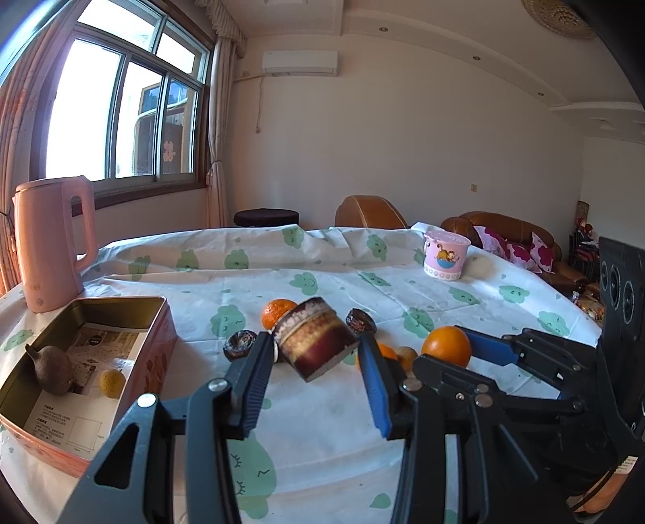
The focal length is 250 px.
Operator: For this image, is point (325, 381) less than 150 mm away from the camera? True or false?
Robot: false
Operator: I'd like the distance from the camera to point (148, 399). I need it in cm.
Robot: That's 6.2 cm.
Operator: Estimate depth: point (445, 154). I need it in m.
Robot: 2.234 m from the camera.
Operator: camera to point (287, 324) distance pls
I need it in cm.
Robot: Somewhere near 10.8 cm.
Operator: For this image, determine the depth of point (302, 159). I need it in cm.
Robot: It's about 234.9 cm away.
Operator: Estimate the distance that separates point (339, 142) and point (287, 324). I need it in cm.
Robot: Straight line: 258.9 cm.
